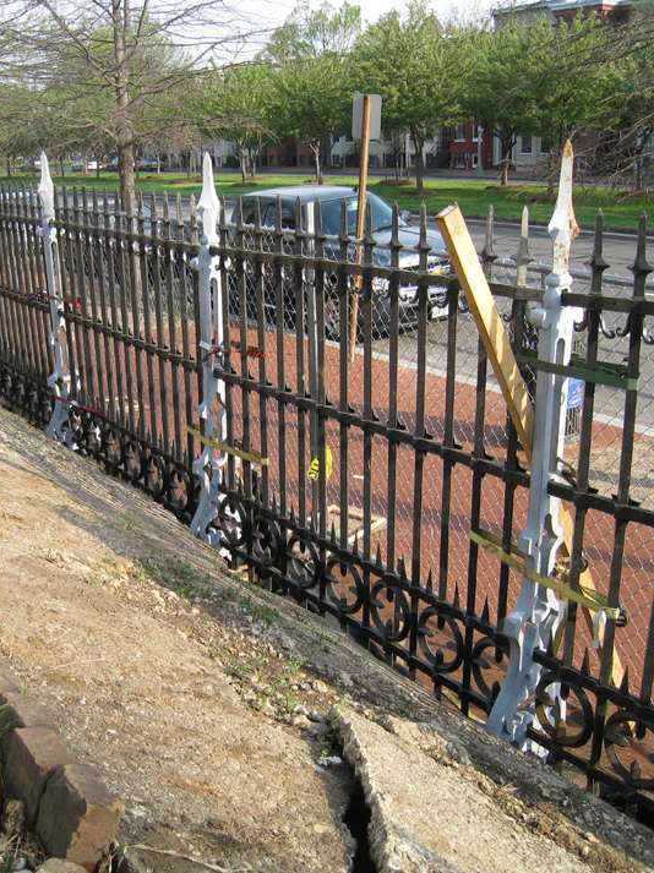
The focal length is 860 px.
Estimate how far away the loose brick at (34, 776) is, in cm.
231.6
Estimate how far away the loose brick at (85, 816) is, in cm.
213.9
